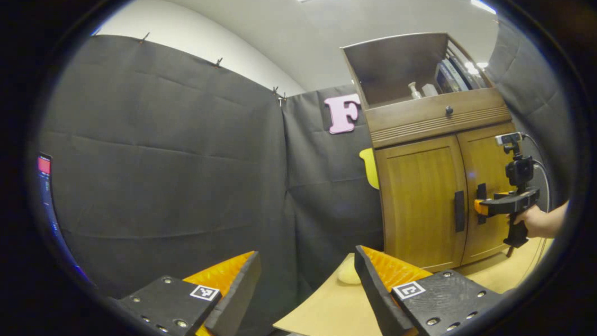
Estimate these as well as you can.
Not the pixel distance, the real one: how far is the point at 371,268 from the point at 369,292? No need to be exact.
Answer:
2 centimetres.
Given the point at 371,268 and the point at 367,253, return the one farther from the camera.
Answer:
The point at 367,253.
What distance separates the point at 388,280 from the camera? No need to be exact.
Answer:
8 centimetres.
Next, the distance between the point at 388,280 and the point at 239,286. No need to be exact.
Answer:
9 centimetres.
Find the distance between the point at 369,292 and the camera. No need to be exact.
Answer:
8 centimetres.
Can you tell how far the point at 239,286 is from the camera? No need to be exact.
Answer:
8 centimetres.
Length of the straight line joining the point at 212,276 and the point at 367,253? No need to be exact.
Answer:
11 centimetres.
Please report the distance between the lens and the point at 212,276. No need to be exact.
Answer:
8 centimetres.
